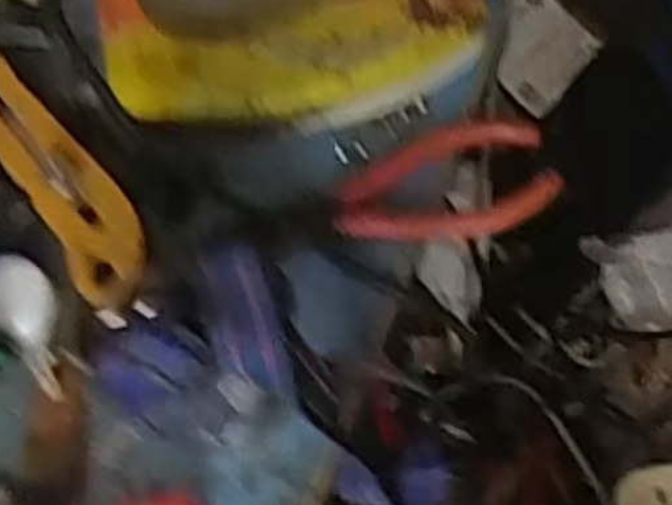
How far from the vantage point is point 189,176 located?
0.411 m

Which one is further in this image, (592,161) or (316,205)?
(592,161)

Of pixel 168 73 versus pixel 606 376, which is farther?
pixel 606 376

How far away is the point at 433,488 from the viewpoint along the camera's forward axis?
0.421m

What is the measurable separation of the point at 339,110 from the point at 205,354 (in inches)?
5.76

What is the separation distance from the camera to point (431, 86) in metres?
0.418

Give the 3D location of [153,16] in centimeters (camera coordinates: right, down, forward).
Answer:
(-7.3, -9.5, 40.2)

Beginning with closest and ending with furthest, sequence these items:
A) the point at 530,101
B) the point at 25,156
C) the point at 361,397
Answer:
the point at 361,397 → the point at 25,156 → the point at 530,101

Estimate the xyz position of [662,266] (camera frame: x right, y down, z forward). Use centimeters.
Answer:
(28.6, 1.2, 81.3)

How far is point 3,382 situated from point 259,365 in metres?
0.121

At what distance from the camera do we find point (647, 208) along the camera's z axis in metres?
0.856

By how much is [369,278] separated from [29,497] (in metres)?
0.152

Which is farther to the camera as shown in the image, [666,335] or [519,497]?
[666,335]

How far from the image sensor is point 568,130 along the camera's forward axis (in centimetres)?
83.3

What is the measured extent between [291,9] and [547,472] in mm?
468

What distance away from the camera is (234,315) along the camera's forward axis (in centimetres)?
29.7

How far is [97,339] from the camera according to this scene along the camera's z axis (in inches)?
15.23

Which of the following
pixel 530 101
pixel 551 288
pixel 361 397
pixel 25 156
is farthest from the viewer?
pixel 551 288

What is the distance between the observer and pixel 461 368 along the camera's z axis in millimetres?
724

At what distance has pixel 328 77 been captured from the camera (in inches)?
15.74

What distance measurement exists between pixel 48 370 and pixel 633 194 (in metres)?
0.620

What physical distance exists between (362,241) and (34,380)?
136mm

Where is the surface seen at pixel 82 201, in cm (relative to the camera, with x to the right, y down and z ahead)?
(-10.3, -2.0, 40.7)
